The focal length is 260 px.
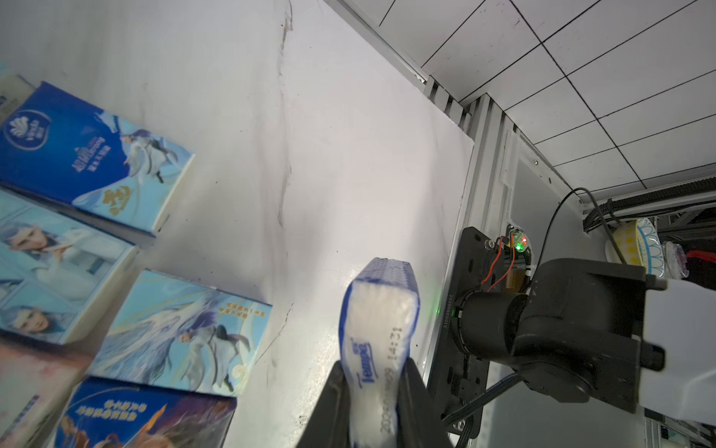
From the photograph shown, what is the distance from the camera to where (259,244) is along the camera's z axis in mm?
195

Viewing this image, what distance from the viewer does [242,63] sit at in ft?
0.688

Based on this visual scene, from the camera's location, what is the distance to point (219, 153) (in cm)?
19.2

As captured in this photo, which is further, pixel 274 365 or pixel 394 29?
pixel 394 29

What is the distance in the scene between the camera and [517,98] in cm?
35.7

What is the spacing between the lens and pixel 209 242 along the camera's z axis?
0.591 feet

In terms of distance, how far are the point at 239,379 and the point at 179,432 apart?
0.106ft

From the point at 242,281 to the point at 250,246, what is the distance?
0.077 feet

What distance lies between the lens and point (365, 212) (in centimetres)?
24.4

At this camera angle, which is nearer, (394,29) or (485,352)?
(485,352)

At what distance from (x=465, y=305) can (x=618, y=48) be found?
1.029ft

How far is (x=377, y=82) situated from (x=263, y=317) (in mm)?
239

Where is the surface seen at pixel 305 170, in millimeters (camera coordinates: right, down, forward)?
(-45, -43, 221)

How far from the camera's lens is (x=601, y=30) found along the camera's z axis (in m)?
0.264

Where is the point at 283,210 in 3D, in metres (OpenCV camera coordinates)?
(-0.059, -0.010, 0.208)

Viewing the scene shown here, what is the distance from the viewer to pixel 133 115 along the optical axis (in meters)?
0.172

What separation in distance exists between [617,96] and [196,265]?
0.482 m

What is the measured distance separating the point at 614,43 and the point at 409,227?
0.293 m

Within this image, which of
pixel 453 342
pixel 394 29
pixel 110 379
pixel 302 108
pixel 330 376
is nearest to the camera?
pixel 330 376

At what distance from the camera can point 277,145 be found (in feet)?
0.699

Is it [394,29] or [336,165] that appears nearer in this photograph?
[336,165]

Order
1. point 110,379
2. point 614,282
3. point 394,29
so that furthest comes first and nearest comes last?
point 394,29 → point 614,282 → point 110,379

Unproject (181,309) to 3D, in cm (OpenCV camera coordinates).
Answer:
(-9.3, 4.2, 14.0)
